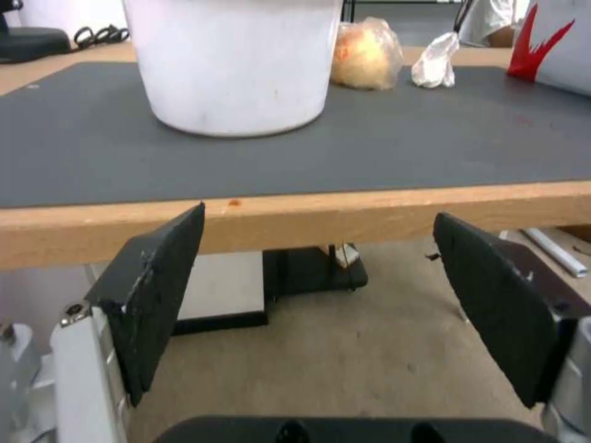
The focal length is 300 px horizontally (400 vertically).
### How far does the crumpled white tissue @ (436, 62) lie from the point of view of this shot? No need to be exact.
43 centimetres

### How far does the beige wrapped ball @ (364, 55) lie from the point of view of this shot? No need to be exact.
40 centimetres

### How far does the white bowl @ (233, 62) lie from the point of view of this shot? No need to be exact.
24 centimetres

### How far does the surface at (379, 387) lie from the point of view of this shot? No need to be exact.
96 centimetres

### How far does the surface at (343, 105) lie from the point of view of this shot? No need to be exact.
36 centimetres

### How far does the surface at (133, 348) lie from the point of view of this shot? No need to be exact.
8 centimetres

### Please tell me the depth of the surface at (327, 296) as seen from the camera. No need to be exact.
124 centimetres

### the depth at the surface at (446, 361)? No need to be exact.
103 centimetres

